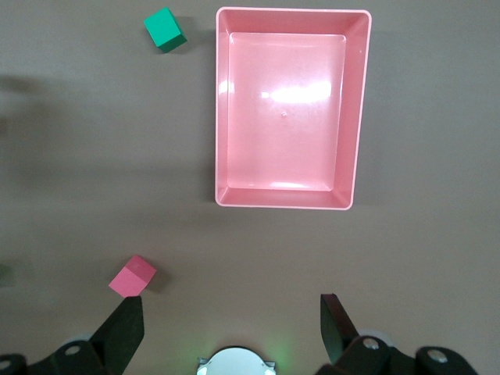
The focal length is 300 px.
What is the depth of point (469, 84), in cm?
56.4
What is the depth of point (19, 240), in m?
0.675
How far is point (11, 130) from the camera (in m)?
0.615
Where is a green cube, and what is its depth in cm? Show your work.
Location: (162, 26)
Opposite edges: (151, 38), (177, 23)
Size in the image = sqrt((177 - 151)^2 + (38 - 23)^2) = 30 px
Physical size: about 5.2 cm
Depth = focal length * physical size / size in the image = 300 * 5.2 / 30 = 52.0 cm
